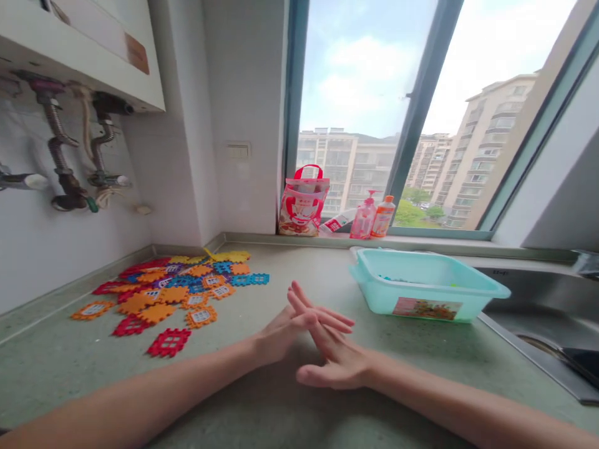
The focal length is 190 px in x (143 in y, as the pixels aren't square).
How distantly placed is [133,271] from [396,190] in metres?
0.960

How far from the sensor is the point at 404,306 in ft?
1.352

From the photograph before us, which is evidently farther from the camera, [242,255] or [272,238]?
[272,238]

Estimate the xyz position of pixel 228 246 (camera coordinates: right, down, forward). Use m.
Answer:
(-0.268, 0.107, 0.702)

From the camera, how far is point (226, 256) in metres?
0.605

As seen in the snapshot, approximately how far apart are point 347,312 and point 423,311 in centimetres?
15.2

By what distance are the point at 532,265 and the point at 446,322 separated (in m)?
0.658

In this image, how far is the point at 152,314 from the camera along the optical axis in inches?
14.41

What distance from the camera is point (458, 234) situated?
0.921m

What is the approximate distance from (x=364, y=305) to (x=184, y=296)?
41.0 centimetres

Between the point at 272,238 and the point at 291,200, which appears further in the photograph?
the point at 272,238

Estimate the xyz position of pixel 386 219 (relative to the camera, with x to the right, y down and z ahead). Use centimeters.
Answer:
(33.1, -2.6, 77.1)

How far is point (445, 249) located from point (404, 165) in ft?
1.498

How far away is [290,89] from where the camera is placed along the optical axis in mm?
646

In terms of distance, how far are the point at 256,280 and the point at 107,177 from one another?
48.1cm

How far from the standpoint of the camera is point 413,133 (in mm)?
714

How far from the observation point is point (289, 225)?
73.3 cm

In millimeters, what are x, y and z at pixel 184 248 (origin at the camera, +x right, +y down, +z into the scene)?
(-384, 106, 613)

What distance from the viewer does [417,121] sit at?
696mm

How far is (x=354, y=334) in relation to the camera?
0.370 metres
